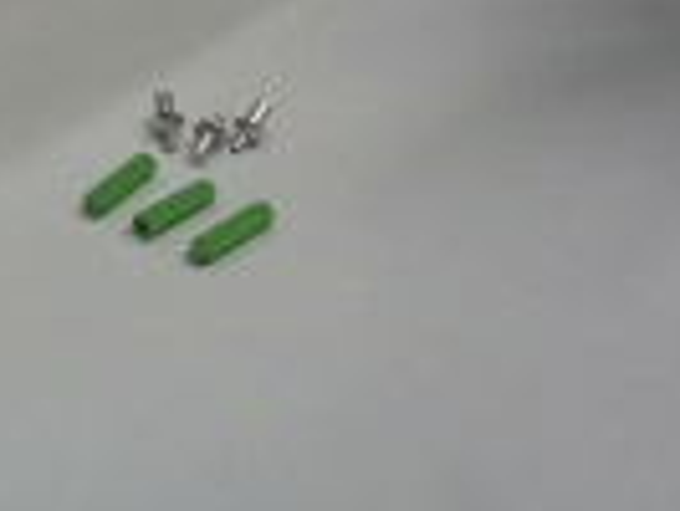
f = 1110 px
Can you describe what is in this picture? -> Three green rods and three small silver metal parts lie close together on a plain pale grey surface.
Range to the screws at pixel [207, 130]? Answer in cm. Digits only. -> 29.8
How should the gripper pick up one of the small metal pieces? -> Gently, with a precise fingertip pinch.
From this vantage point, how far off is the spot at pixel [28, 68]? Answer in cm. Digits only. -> 31.7
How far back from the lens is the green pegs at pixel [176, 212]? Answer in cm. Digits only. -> 26.4
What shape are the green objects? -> They are straight, elongated rods.
